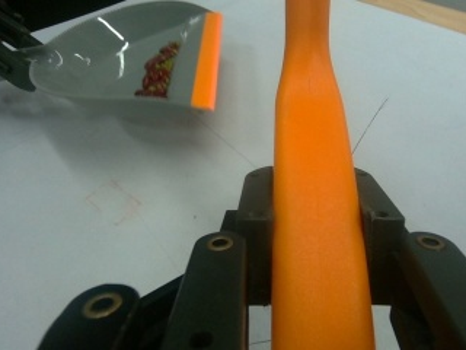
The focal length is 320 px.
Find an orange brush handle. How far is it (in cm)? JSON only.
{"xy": [322, 317], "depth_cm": 6.8}
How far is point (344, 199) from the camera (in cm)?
8.3
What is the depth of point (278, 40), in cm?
38.3
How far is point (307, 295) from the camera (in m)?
0.071
